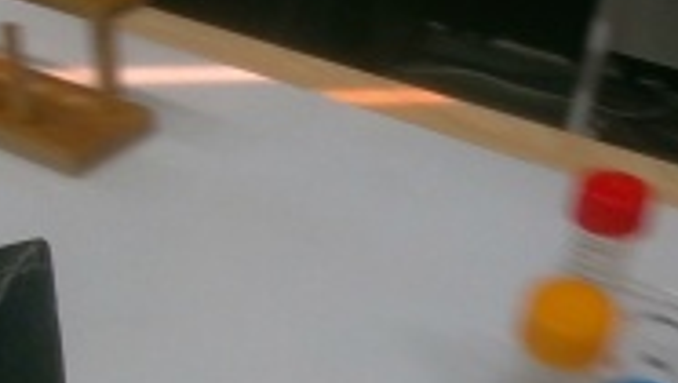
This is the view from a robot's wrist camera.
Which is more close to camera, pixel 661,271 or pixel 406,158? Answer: Pixel 661,271
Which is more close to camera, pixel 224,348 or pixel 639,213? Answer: Pixel 639,213
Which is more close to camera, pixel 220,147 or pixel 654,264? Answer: Pixel 654,264
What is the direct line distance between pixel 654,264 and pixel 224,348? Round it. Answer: 22 centimetres
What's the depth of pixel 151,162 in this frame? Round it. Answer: 45 centimetres
